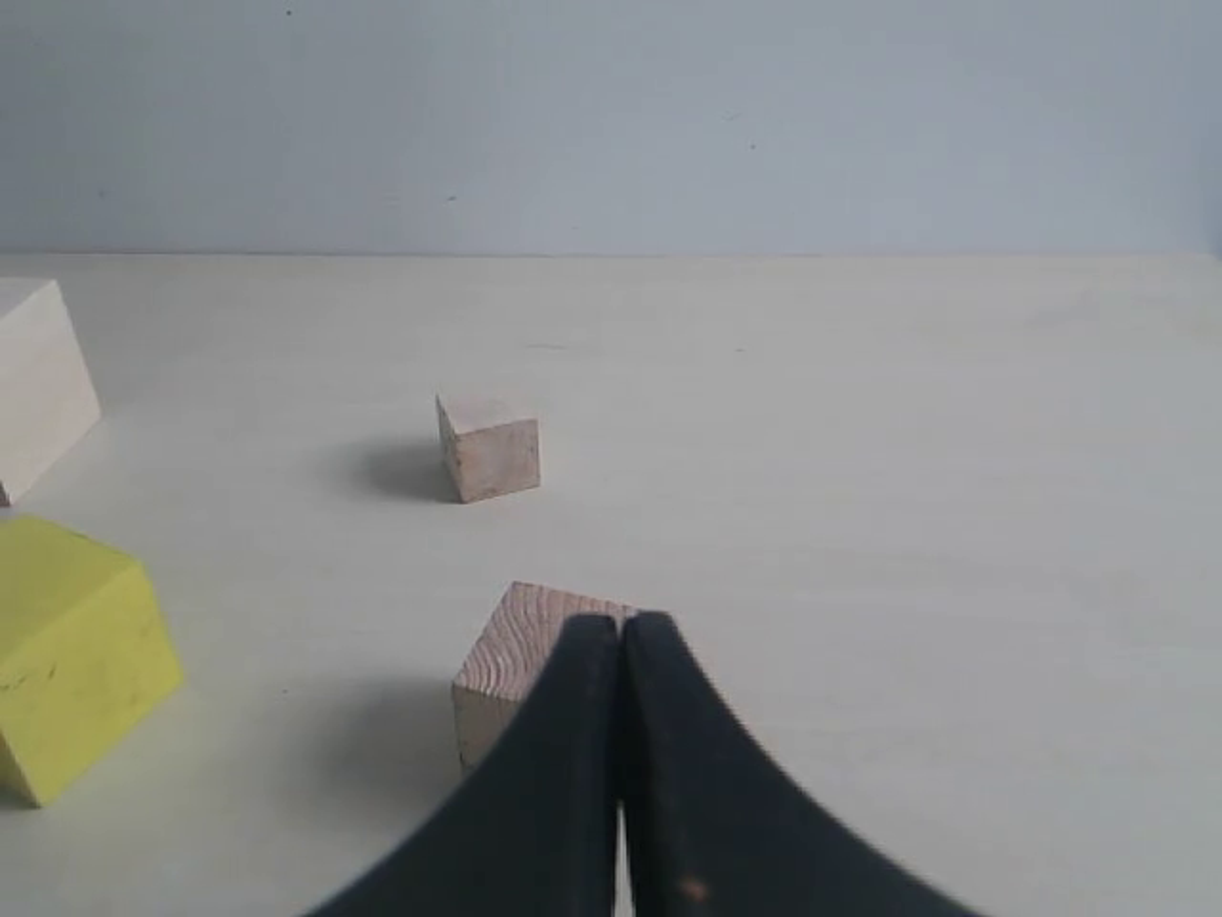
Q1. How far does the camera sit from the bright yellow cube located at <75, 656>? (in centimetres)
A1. 30.0 centimetres

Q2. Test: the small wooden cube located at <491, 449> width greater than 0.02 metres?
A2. yep

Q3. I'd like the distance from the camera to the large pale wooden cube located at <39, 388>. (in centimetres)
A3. 45.7 centimetres

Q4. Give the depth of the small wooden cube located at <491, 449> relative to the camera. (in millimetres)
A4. 425 millimetres

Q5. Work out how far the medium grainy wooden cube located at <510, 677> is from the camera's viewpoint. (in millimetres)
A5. 284 millimetres

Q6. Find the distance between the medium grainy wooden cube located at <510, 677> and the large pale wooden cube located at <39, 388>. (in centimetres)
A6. 31.3 centimetres

